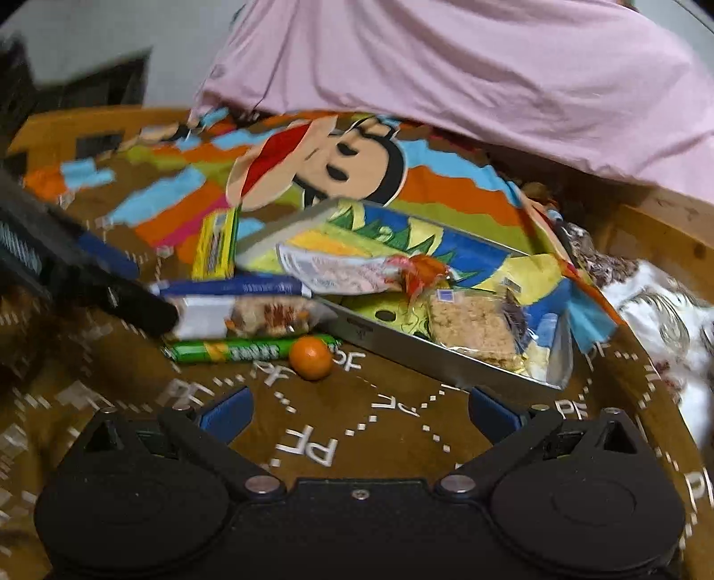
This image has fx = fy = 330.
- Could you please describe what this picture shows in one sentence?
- A black gripper faces a brown patterned cloth holding a small orange ball-like object, several packets and a colourful tray with more packets in it, with a pink sheet hanging behind.
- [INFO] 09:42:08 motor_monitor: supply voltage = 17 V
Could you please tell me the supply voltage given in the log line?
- 17 V
- Can you tell how far point <215, 384> is from the camera?
- 8.2 in.
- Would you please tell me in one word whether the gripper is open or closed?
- Open
- Determine whether point <380, 425> is positioned farther from the camera than point <558, 512>.
- Yes.
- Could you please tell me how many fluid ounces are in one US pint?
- 16 US fluid ounces
- Who's farther from the camera here, the green candy roll @ <250, 350> or the pink sheet @ <469, 76>?
- The pink sheet.
- Range to point <386, 400>?
- 8.5 in.
